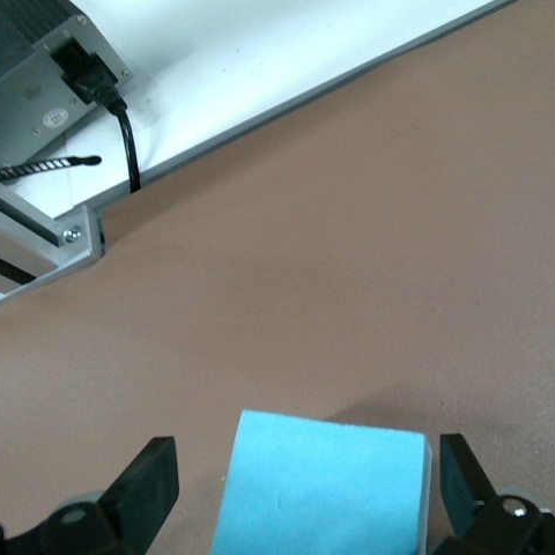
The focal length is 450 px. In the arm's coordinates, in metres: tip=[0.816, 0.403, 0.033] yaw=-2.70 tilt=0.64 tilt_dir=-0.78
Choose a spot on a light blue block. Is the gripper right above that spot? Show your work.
Light blue block: pixel (315, 488)
Where the gripper would land: (309, 442)
Gap right in the picture ≈ 0.009 m
Gap up in the picture ≈ -0.016 m
Picture right, in the arm's axes = (cos(yaw), sin(yaw)) = (cos(-2.70), sin(-2.70)) = (-0.904, -0.427)
Picture up, in the arm's axes = (-sin(yaw), cos(yaw)) = (0.427, -0.904)
Move = gap right · picture right + gap up · picture up = 0.009 · (-0.904, -0.427) + (-0.016) · (0.427, -0.904) = (-0.015, 0.011) m
Goal = tip + move = (0.816, 0.403) + (-0.015, 0.011) = (0.801, 0.414) m
Length of the move = √((-0.015)² + 0.011²) = 0.019 m
Lined up (within 0.02 m)? 0.019 < 0.02, so yes
